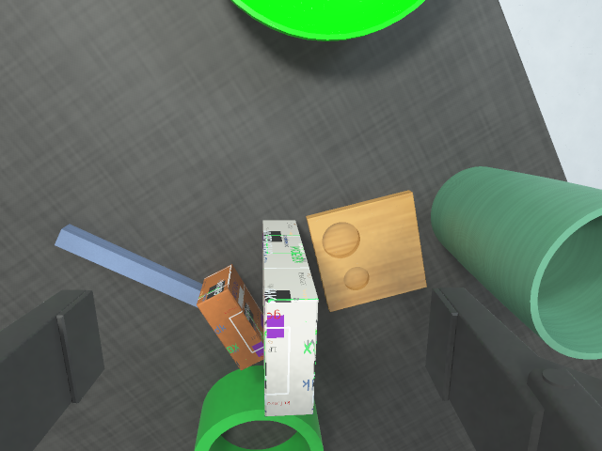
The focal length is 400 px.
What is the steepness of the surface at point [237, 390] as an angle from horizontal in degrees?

Approximately 90 degrees

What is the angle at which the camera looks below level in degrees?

Approximately 72 degrees

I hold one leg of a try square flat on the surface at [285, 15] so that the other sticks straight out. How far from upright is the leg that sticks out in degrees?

Approximately 48 degrees

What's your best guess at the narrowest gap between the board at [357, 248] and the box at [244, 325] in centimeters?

Approximately 5cm

